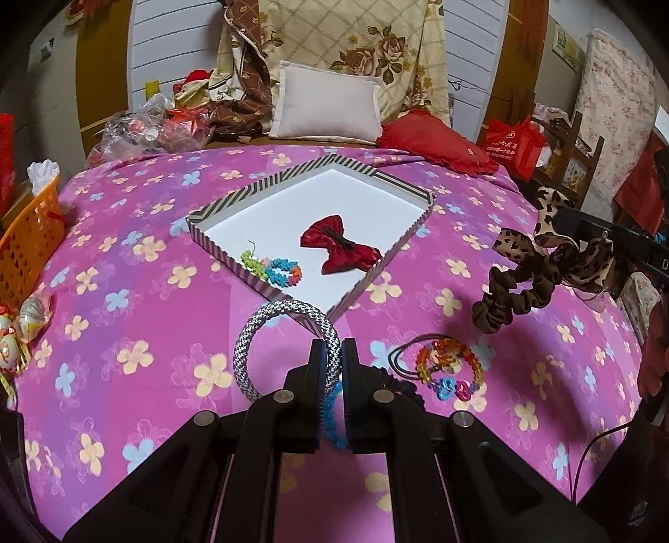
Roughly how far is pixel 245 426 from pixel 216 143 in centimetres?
89.9

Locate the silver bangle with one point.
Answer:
(266, 330)

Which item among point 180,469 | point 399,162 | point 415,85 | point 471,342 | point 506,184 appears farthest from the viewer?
point 415,85

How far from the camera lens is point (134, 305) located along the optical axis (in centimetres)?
22.3

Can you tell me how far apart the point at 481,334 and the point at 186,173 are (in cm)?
60.4

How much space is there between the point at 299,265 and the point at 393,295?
113 mm

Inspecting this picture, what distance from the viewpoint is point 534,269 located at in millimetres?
154

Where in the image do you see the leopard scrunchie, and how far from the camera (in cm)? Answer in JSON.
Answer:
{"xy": [543, 259], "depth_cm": 14.3}

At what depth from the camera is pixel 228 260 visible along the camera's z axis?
25.9 cm

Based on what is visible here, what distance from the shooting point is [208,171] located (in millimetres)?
461

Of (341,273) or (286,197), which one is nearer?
(341,273)

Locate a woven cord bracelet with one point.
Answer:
[289,346]

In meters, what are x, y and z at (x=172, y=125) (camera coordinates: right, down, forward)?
(-0.531, -0.508, 0.599)

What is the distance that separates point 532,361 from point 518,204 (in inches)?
22.81

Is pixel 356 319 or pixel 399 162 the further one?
pixel 399 162

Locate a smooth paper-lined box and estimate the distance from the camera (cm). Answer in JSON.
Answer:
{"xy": [292, 183], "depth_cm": 42.4}

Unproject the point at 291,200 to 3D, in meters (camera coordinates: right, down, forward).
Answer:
(-0.069, -0.128, 0.392)

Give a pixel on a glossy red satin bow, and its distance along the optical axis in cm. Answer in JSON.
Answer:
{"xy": [340, 248], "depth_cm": 29.9}

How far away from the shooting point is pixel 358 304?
0.882 feet

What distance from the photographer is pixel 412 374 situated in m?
0.218

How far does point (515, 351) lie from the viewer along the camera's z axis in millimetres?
244

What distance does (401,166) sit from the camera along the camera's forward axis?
23.52 inches

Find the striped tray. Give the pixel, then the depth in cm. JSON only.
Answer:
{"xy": [234, 201], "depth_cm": 33.8}
